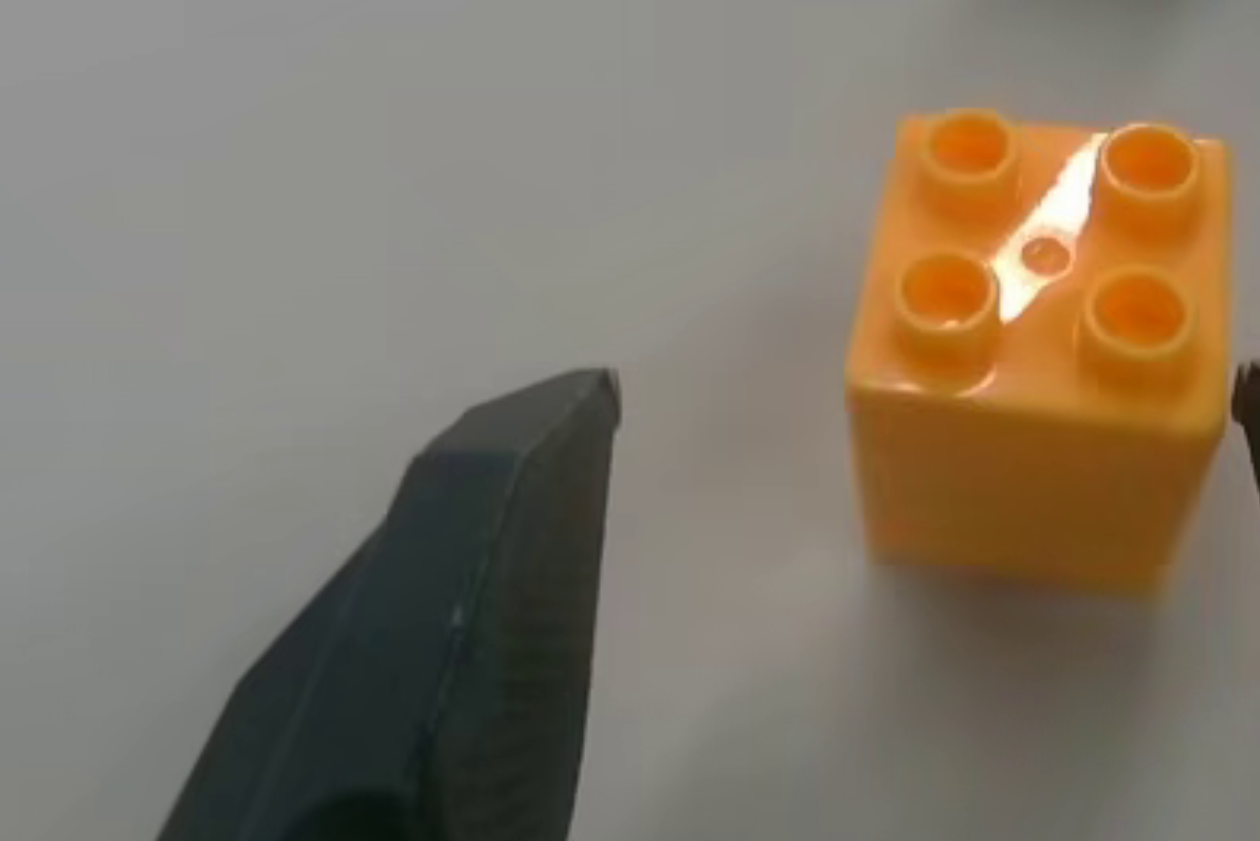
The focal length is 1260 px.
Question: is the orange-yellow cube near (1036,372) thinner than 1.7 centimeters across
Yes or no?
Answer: No

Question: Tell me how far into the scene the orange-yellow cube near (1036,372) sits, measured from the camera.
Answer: Approx. 9.9 centimeters

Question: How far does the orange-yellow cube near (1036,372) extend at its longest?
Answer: Approx. 4.3 centimeters

